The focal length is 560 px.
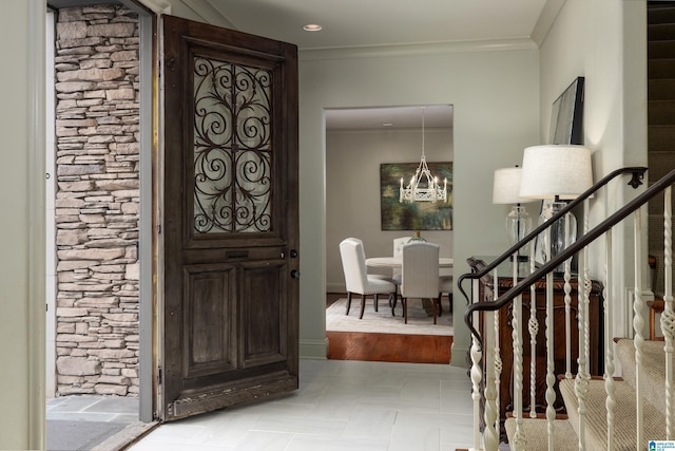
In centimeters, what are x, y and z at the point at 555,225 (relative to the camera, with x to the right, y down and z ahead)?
(131, 0, 338)

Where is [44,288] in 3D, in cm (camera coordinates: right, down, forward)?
(-128, 28, 244)

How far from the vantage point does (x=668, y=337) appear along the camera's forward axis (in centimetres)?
171

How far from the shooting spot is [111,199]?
3.86 metres

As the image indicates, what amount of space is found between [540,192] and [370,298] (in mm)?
6119

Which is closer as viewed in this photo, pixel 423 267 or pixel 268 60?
pixel 268 60

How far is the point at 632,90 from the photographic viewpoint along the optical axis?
2.60 m

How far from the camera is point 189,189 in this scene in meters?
3.45

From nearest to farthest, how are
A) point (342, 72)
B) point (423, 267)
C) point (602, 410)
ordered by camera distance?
1. point (602, 410)
2. point (342, 72)
3. point (423, 267)

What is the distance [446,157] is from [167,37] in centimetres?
636

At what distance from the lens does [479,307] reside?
2018 millimetres

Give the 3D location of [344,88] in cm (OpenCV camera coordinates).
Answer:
(6, -124, 505)

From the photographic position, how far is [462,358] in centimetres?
479

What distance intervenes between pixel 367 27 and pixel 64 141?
2.42 metres

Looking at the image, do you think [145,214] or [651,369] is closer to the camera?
[651,369]

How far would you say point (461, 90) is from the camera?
4.85 meters

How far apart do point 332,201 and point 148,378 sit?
623cm

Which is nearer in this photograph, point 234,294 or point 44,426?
point 44,426

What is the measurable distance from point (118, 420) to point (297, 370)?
1.19m

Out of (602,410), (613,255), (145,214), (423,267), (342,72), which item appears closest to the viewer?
(602,410)

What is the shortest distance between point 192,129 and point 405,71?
223 centimetres

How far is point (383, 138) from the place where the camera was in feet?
30.5

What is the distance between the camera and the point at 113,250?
3.85 metres
